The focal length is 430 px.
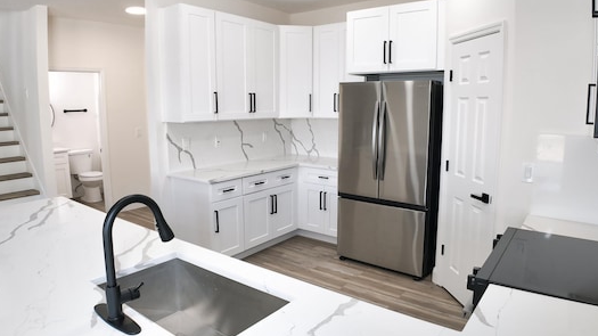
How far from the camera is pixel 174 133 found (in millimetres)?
4175

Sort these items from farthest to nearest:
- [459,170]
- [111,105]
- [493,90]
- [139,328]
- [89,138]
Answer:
[89,138]
[111,105]
[459,170]
[493,90]
[139,328]

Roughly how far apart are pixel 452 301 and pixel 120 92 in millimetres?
5081

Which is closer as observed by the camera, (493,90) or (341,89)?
(493,90)

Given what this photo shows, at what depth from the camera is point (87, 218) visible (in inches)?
94.8

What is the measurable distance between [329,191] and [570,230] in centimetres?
263

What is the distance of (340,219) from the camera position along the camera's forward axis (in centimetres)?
411

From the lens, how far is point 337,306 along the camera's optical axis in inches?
53.2

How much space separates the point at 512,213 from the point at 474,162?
19.4 inches

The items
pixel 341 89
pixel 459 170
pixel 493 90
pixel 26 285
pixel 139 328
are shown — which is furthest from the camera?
pixel 341 89

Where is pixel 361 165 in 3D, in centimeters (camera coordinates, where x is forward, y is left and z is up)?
(386, -57, 2)

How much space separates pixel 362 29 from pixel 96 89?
4253 mm

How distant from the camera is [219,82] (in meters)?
4.11

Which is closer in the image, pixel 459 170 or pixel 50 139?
pixel 459 170

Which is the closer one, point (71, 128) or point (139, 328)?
point (139, 328)

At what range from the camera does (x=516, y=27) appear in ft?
8.23

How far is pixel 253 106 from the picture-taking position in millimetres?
4485

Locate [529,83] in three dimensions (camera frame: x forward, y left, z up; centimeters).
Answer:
(250, -139, 51)

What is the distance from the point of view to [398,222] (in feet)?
12.1

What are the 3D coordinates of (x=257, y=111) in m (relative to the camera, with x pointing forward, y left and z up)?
(4.55, 0.43, 0.61)

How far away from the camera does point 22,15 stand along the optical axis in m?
5.21

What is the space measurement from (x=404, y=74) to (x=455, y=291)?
2.12 m

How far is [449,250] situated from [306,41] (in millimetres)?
2727
